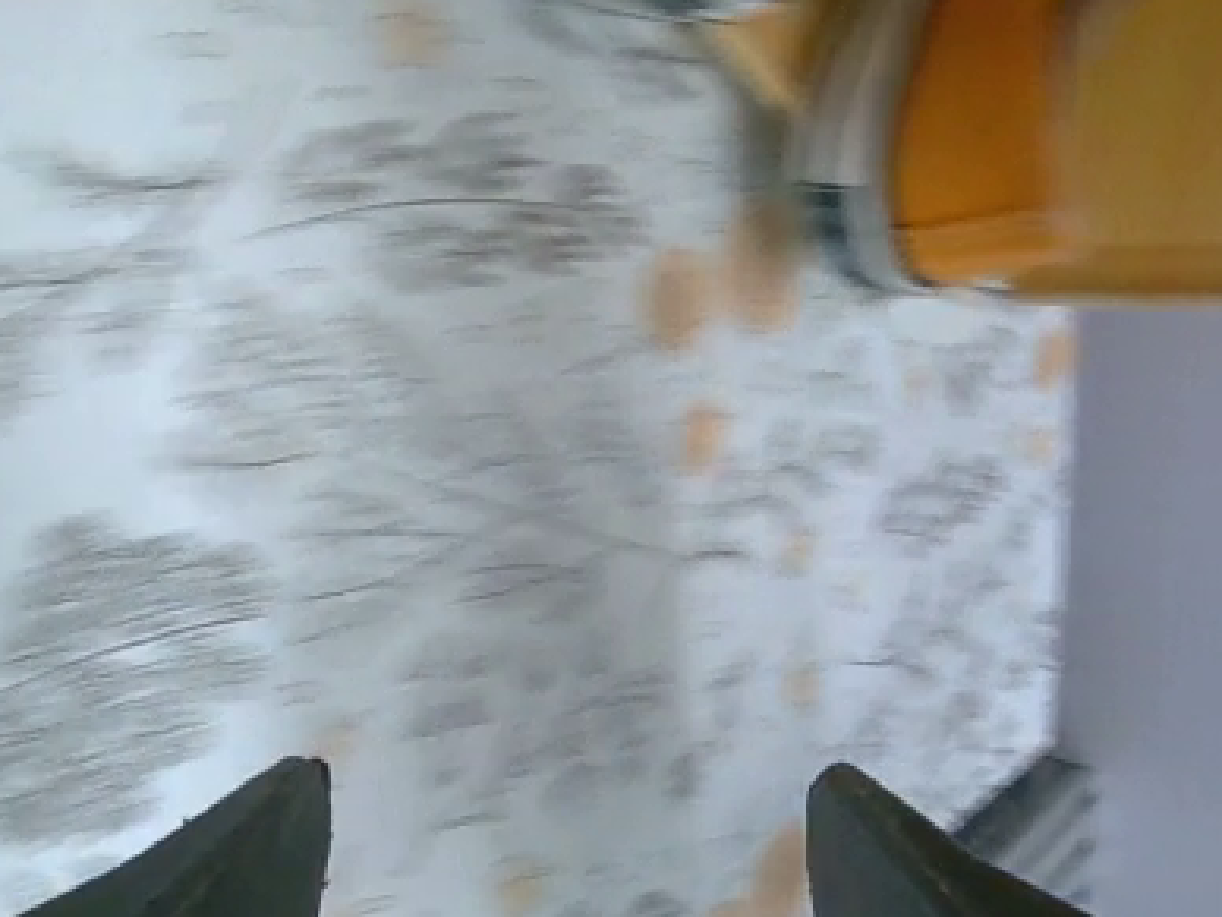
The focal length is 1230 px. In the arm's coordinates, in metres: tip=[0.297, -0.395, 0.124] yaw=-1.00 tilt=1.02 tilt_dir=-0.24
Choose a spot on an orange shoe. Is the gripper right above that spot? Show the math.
Orange shoe: at (924, 143)
Going straight down, the gripper lands at: (90, 636)
Error right in the image ≈ 0.194 m
Error up in the image ≈ 0.098 m
Image right, in the arm's axes = (cos(yaw), sin(yaw)) = (cos(-1.00), sin(-1.00)) = (0.540, -0.841)
Image up, in the arm's axes = (-sin(yaw), cos(yaw)) = (0.841, 0.540)
Move = error right · image right + error up · image up = 0.194 · (0.540, -0.841) + 0.098 · (0.841, 0.540) = (0.187, -0.110) m
Goal = tip + move = (0.297, -0.395) + (0.187, -0.110) = (0.484, -0.505) m
Length of the move = √(0.187² + (-0.110)²) = 0.217 m
Lined up (within 0.02 m)? 0.217 ≥ 0.02, so no
